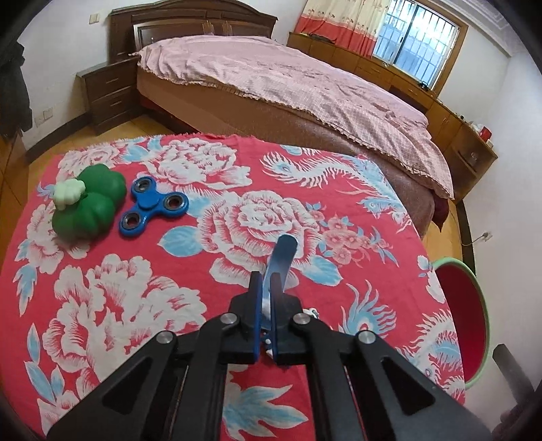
Please report the distance between the lens and pixel (x=429, y=296). [inches] Answer in a sentence.
I'd estimate 7.3in.
Please report the distance between the lens and pixel (x=352, y=193). [inches] Answer in a sentence.
I'd estimate 10.2in.
Please report the distance between the lens and pixel (x=262, y=164). [inches] Answer in a sentence.
I'd estimate 10.0in.
Please report the distance between the lens and pixel (x=254, y=348). [inches] Answer in a sentence.
I'd estimate 2.6in.
Please report the distance between the lens and pixel (x=368, y=65). [inches] Answer in a sentence.
I'd estimate 75.7in.
Please report the distance between the lens and pixel (x=258, y=381). [inches] Answer in a sentence.
I'd estimate 4.5in.
